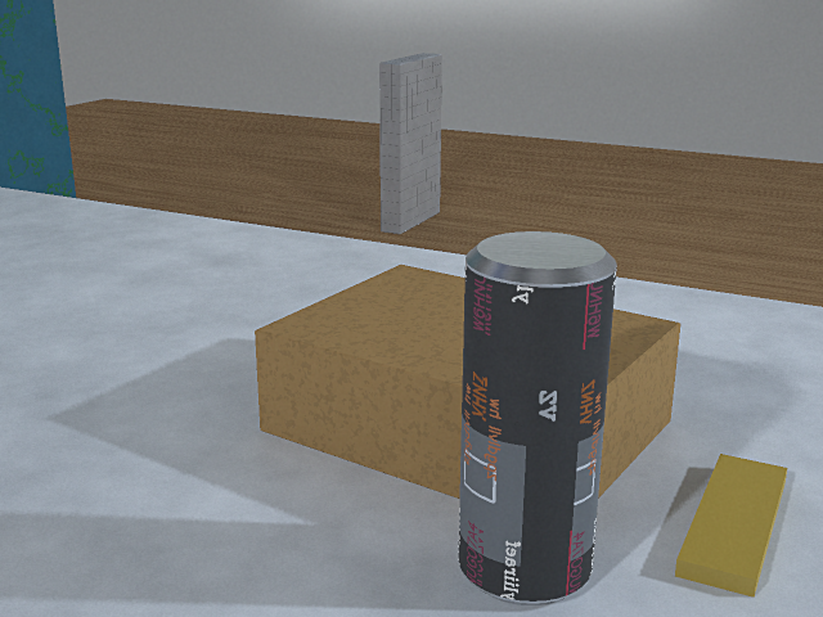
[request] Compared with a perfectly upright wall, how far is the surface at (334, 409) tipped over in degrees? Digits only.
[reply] 0
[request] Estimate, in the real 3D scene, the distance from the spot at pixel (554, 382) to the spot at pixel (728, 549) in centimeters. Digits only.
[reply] 12
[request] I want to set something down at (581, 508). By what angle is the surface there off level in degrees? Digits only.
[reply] 90
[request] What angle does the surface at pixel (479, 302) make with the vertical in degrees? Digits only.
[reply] 0
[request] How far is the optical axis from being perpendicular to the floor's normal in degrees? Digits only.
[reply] 20
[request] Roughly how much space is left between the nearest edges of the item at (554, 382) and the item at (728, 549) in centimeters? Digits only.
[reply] 3
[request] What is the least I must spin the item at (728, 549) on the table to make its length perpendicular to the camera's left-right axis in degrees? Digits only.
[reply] 26
